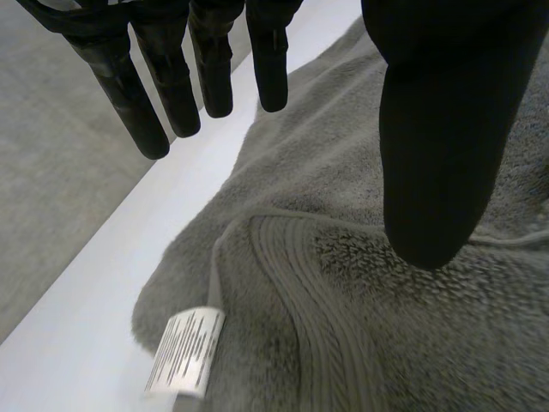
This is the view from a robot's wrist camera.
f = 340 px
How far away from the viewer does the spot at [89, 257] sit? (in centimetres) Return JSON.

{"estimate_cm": 51.1}

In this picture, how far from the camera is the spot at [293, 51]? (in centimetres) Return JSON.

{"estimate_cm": 62.4}

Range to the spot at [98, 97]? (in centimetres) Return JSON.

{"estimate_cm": 55.9}

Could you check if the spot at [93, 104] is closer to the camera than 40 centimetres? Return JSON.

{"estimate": false}

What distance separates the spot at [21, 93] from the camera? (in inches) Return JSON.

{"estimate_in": 19.3}

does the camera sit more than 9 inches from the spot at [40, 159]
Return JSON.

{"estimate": true}

